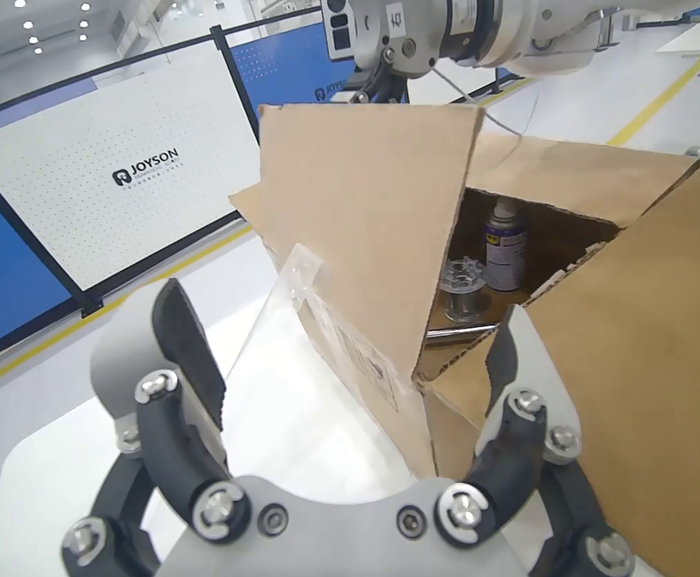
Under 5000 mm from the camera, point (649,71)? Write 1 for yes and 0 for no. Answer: 1
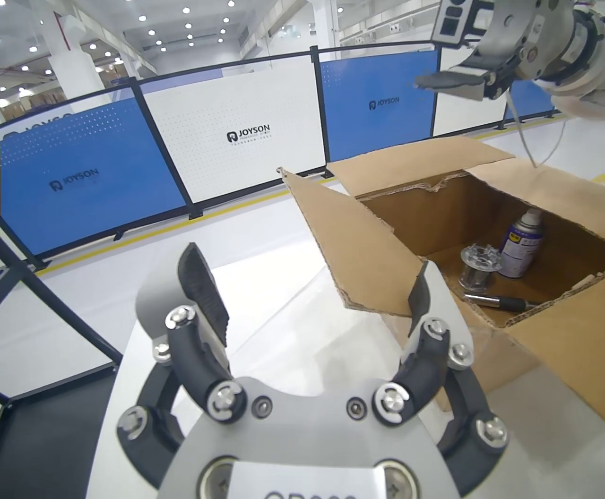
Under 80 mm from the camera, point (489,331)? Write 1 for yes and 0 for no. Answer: 0
